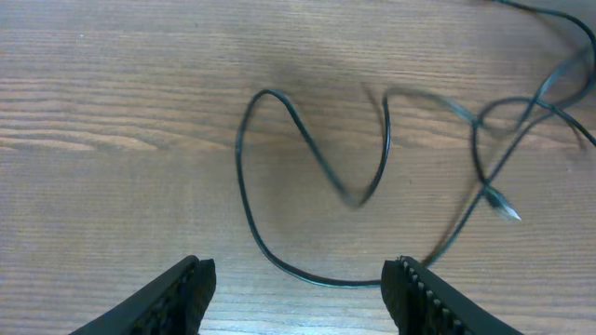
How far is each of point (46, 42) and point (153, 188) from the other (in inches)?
8.32

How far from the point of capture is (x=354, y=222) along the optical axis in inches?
11.52

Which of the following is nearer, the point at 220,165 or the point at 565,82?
the point at 220,165

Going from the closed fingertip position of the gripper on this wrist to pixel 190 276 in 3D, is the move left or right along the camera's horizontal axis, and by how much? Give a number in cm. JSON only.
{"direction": "left", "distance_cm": 3.1}

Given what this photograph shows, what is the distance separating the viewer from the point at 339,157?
12.19 inches

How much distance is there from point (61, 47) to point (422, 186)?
0.413m

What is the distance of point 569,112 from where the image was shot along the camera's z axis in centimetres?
34.1

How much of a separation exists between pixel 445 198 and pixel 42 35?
466 mm

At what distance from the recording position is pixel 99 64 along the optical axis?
1.061 feet

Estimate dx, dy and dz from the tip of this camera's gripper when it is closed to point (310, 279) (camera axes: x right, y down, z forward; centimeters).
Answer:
(1.0, 6.8, 18.1)

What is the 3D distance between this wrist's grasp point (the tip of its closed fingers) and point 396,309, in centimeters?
3.4

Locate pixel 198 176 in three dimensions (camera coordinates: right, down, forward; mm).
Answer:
(-99, 8, 296)

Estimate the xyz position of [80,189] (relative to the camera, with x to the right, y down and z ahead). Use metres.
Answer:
(-0.210, 0.020, 0.286)

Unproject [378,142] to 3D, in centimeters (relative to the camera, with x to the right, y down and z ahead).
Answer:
(8.2, -2.6, 31.7)

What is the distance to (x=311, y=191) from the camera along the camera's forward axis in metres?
0.299

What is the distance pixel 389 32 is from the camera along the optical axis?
0.357 metres

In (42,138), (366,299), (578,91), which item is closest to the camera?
(366,299)

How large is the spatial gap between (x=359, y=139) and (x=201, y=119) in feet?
0.543

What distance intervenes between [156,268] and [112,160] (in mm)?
115

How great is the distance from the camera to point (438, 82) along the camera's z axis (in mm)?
341

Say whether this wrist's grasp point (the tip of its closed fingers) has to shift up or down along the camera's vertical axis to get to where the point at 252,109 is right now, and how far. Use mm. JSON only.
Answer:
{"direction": "up", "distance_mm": 95}

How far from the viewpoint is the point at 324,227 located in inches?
11.40

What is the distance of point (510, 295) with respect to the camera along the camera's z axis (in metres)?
0.282

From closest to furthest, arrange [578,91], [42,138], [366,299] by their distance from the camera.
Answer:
[366,299]
[42,138]
[578,91]

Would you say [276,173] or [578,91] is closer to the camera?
[276,173]

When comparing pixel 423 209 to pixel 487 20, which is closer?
pixel 423 209

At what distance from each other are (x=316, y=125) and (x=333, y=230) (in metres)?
0.109
